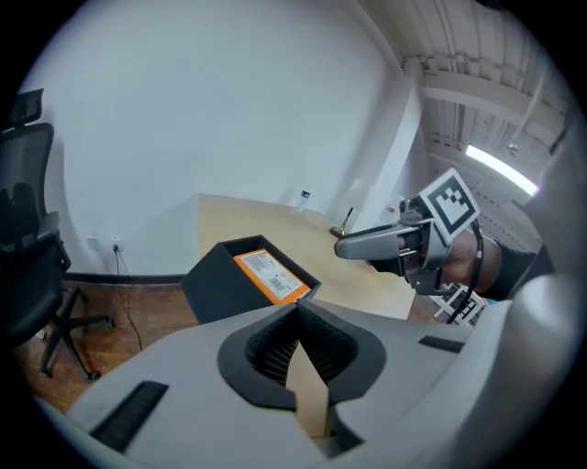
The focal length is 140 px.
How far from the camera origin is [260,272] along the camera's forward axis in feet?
0.78

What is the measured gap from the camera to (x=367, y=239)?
0.14m

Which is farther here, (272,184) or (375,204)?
(375,204)

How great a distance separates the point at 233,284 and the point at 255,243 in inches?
5.62

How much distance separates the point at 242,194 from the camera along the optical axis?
0.81 meters

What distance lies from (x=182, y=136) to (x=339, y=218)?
1.41 metres

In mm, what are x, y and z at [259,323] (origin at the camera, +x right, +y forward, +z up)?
(-21, 72, -53)

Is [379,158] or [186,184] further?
[379,158]

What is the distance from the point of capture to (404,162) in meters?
1.24

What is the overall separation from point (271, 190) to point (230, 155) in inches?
13.27

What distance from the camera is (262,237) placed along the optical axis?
0.33m

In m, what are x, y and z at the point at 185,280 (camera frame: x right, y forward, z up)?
(-0.199, 0.207, -0.086)

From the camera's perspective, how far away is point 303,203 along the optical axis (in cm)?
100.0

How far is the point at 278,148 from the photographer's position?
2.528 ft

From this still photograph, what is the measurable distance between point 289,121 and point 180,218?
2.838 ft

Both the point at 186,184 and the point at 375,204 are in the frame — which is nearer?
the point at 186,184

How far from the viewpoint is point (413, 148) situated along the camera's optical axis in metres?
2.07

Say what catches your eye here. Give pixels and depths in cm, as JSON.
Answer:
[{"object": "container", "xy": [215, 278], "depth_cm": 20.5}]
